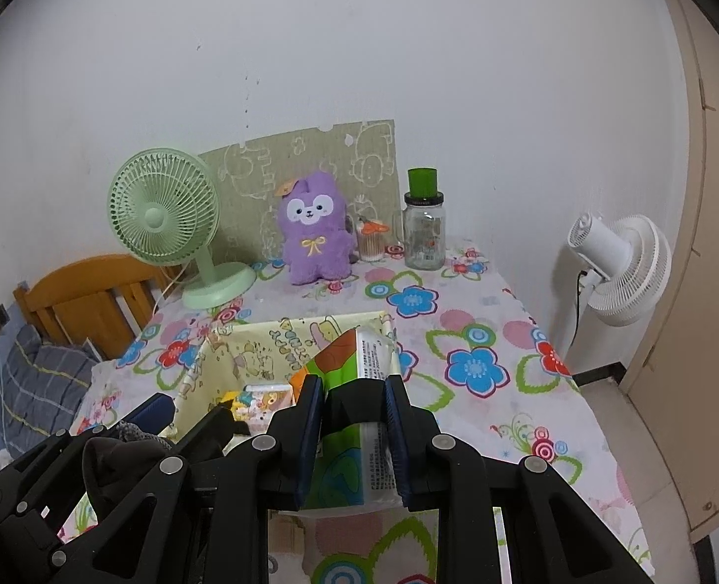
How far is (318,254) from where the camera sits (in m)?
0.549

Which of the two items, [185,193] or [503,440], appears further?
[185,193]

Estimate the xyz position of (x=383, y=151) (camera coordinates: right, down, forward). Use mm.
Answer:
(52, -293, 589)

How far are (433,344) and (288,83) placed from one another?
56.0 centimetres

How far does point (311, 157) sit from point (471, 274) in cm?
39.7

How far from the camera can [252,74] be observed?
483mm

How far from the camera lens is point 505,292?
477 millimetres

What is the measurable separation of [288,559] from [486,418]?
0.238 m

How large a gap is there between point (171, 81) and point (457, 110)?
0.630m

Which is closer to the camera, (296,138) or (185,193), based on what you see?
(185,193)

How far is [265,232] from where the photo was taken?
0.668 m

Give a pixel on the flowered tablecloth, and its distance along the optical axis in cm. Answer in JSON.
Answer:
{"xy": [478, 365], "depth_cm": 35.0}

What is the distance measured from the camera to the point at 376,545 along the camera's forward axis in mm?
186

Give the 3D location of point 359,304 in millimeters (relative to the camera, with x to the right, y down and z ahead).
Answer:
(0, 20, 497)

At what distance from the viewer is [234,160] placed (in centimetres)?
57.8

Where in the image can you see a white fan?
(617, 266)

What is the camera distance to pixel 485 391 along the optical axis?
1.028ft

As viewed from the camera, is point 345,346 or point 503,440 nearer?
point 345,346

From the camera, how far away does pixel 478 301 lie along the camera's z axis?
46.6 cm
